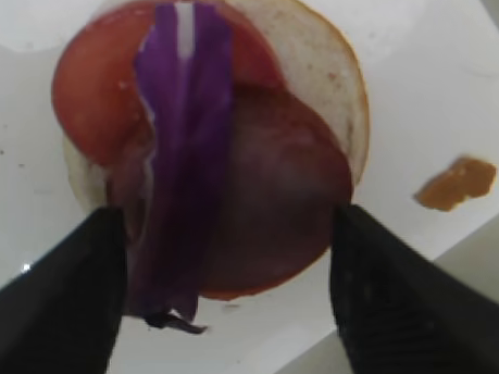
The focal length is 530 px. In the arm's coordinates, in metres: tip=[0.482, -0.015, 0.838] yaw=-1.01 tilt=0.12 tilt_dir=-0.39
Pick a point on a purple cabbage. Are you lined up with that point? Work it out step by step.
Purple cabbage: at (185, 57)
Where the gripper would land: (225, 223)
Error right in the picture ~ -0.009 m
Error up in the picture ~ 0.042 m
Picture right, in the arm's axes = (cos(yaw), sin(yaw)) = (cos(-1.01), sin(-1.01)) = (0.532, -0.847)
Picture up, in the arm's axes = (-sin(yaw), cos(yaw)) = (0.847, 0.532)
Move = error right * picture right + error up * picture up = -0.009 * (0.532, -0.847) + 0.042 * (0.847, 0.532) = (0.031, 0.030) m
Target = tip + move = (0.482, -0.015) + (0.031, 0.030) = (0.513, 0.015) m
Length of the move = sqrt(0.031**2 + 0.030**2) = 0.043 m
Lined up (within 0.02 m)? 0.043 >= 0.02, so no
